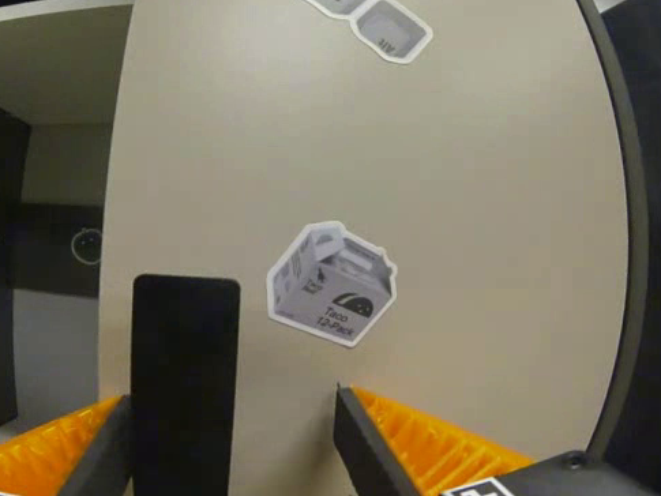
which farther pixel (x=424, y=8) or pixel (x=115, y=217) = pixel (x=424, y=8)
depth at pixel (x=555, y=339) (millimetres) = 175
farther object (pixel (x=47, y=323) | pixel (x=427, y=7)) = pixel (x=47, y=323)
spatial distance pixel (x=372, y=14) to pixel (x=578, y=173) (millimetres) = 124
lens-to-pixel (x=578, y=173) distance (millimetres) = 179
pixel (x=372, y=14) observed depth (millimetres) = 159
